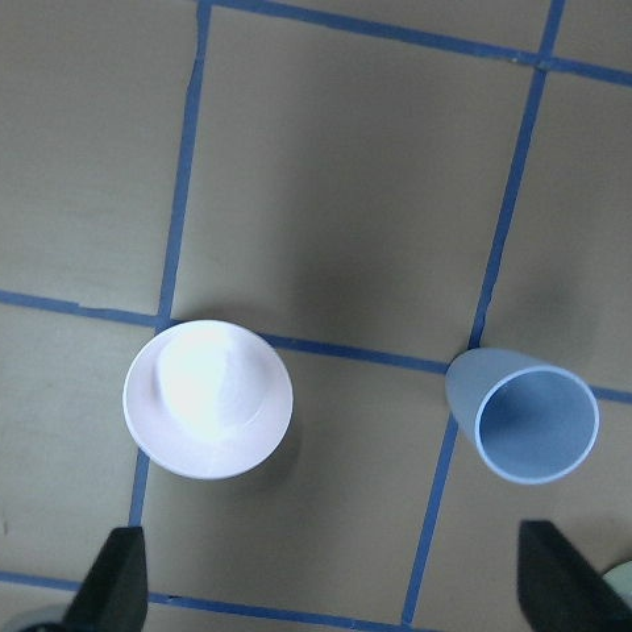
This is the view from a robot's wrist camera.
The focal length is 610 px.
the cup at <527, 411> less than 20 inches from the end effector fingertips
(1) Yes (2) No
1
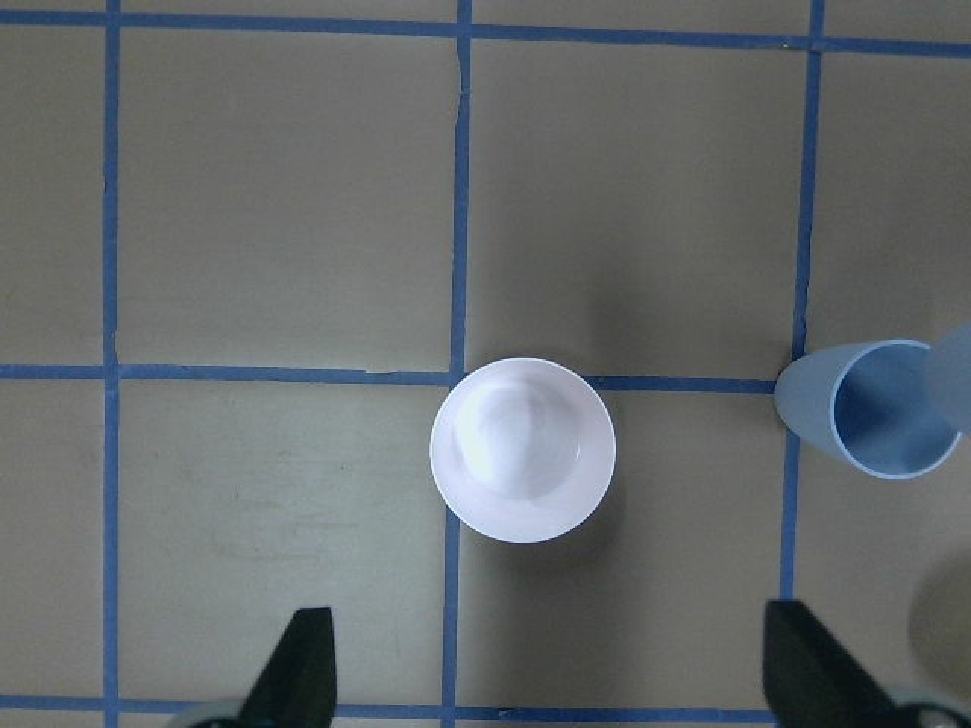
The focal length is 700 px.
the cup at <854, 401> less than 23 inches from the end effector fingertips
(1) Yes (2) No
1
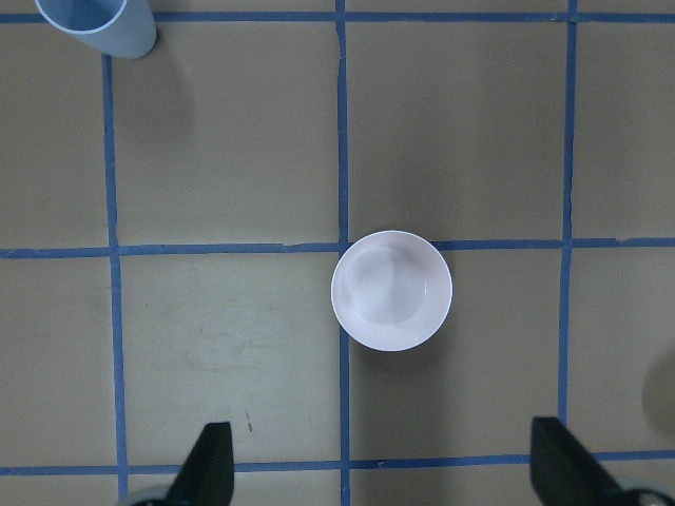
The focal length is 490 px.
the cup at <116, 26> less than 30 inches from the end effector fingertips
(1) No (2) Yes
2
